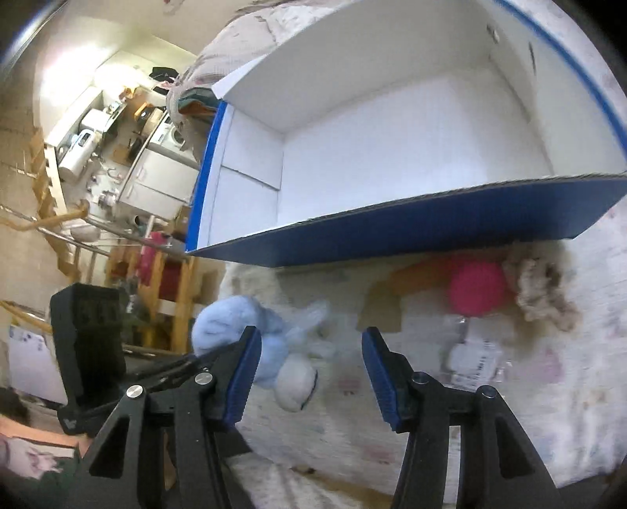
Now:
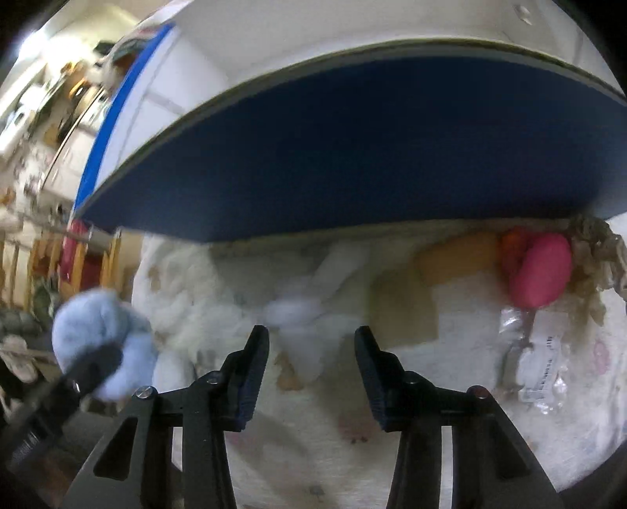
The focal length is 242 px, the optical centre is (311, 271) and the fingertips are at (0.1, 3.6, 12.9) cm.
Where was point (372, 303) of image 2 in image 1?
[365, 306]
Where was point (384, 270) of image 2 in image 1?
[373, 285]
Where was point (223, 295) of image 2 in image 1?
[281, 298]
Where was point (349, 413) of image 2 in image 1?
[345, 374]
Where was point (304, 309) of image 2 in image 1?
[327, 308]
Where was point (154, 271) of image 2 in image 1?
[236, 281]
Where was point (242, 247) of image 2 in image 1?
[294, 269]
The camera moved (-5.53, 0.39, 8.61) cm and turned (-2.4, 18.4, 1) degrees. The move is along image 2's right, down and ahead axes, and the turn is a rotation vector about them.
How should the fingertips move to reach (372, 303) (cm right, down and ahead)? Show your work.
Same point in image 1: (365, 306)
Lens distortion: small
Corrected for the turn = (365, 306) rotated by (2.4, -18.4, -1) degrees = (287, 295)
Parallax in x = 287 − 372 = -85 px
Pixels from centre = 287 − 311 = -24 px
Depth = (focal length × move right − pixels from centre × move ahead) ÷ parallax = (242 × (-5.53) − (-24) × 8.61) ÷ (-85) = (-1338.26 − (-206.64)) ÷ (-85) = -1131.62 ÷ (-85) = 13.3 cm
Right of the camera = (x − centre x) × depth ÷ focal length = (372 − 311) × 13.3 ÷ 242 = 3.4 cm
Down from the camera = (y − centre y) × depth ÷ focal length = (303 − 271) × 13.3 ÷ 242 = 1.8 cm
From the fingertips = (right, down, depth) − fingertips = (3.4, 1.8, 13.3) − (0.1, 3.6, 12.9) = (3.3, -1.8, 0.4) cm
Would closing now pinch that exact spot? maybe
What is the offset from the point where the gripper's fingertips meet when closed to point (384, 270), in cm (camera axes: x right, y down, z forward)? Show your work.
Same point in image 1: (373, 285)
Lens distortion: small
Corrected for the turn = (373, 285) rotated by (2.4, -18.4, -1) degrees = (294, 274)
Parallax in x = 294 − 384 = -90 px
Pixels from centre = 294 − 311 = -17 px
Depth = (focal length × move right − pixels from centre × move ahead) ÷ parallax = (242 × (-5.53) − (-17) × 8.61) ÷ (-90) = (-1338.26 − (-146.37)) ÷ (-90) = -1191.89 ÷ (-90) = 13.2 cm
Right of the camera = (x − centre x) × depth ÷ focal length = (384 − 311) × 13.2 ÷ 242 = 4.0 cm
Down from the camera = (y − centre y) × depth ÷ focal length = (270 − 271) × 13.2 ÷ 242 = -0.1 cm
From the fingertips = (right, down, depth) − fingertips = (4.0, -0.1, 13.2) − (0.1, 3.6, 12.9) = (3.9, -3.7, 0.3) cm
Would closing now pinch that exact spot? no
